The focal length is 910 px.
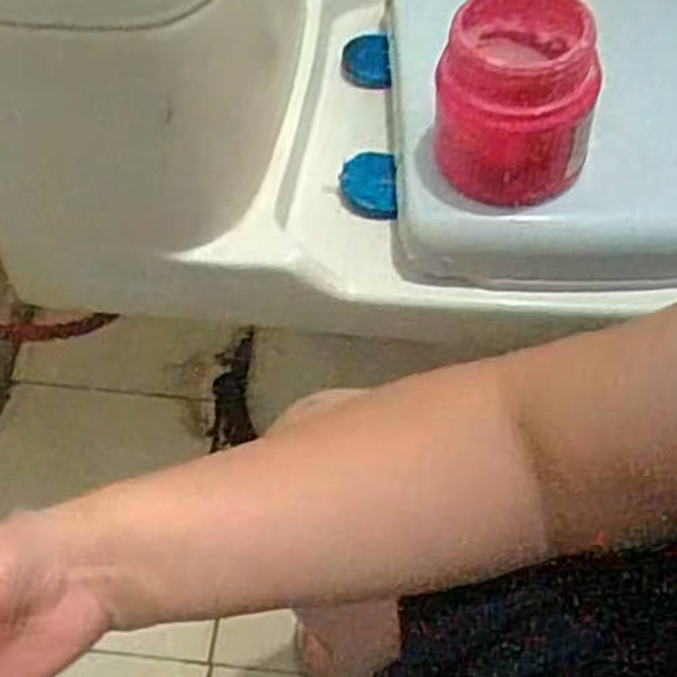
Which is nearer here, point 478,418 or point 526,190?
point 478,418

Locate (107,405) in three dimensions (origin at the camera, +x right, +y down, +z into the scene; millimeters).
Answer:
(-266, 77, 1037)

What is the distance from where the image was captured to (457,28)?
0.565m

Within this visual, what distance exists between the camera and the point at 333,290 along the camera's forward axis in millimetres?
634

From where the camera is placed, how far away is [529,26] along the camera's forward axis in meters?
0.581

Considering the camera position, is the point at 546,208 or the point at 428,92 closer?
the point at 546,208

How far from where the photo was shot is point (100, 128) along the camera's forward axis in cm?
59.0

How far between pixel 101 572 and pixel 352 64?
536 millimetres

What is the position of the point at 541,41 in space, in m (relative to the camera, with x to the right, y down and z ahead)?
(0.131, -0.192, 0.589)

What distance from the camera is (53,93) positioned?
1.825 ft

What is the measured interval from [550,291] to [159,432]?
1.811 feet

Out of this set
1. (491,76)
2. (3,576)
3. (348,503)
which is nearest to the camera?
(3,576)

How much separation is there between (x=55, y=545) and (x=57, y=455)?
0.684 meters

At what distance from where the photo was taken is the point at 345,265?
64.2 cm

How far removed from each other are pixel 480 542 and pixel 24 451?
740 mm

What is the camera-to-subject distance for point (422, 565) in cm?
39.8

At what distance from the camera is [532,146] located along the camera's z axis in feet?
1.817

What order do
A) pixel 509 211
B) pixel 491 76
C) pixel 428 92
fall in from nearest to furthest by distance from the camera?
1. pixel 491 76
2. pixel 509 211
3. pixel 428 92

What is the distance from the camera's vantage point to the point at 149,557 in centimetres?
37.5

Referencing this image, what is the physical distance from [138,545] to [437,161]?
32.4 cm

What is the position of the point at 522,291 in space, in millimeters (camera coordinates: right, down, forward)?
(127, -32, 629)

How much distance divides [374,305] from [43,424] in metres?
0.536

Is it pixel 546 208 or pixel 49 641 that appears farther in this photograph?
pixel 546 208
